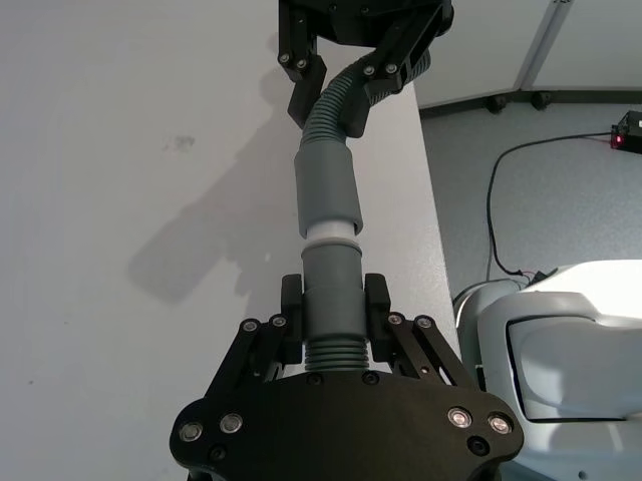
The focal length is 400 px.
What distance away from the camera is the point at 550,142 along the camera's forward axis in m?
1.264

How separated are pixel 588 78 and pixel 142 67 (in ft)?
4.233

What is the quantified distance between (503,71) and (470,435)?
1.284 metres

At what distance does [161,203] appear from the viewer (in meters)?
0.337

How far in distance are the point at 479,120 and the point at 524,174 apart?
10.05 inches

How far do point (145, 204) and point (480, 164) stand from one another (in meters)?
1.097

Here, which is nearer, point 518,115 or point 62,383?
point 62,383

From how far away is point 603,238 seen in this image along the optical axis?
1.068 metres

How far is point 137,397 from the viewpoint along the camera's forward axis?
0.816ft

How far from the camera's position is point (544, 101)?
1250 mm

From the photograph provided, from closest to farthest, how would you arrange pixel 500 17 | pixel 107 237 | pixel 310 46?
pixel 310 46
pixel 107 237
pixel 500 17

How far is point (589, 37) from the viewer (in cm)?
106.5

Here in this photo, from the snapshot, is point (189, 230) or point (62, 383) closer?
point (62, 383)

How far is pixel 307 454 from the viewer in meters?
0.098

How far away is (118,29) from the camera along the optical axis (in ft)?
1.597

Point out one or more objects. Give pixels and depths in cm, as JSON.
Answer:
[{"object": "wider smooth cuff", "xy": [323, 189], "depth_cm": 17.6}]

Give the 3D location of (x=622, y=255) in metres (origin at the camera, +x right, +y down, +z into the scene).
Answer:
(0.809, 0.035, 1.044)

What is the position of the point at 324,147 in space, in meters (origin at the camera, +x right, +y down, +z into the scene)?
(0.002, -0.044, 0.182)
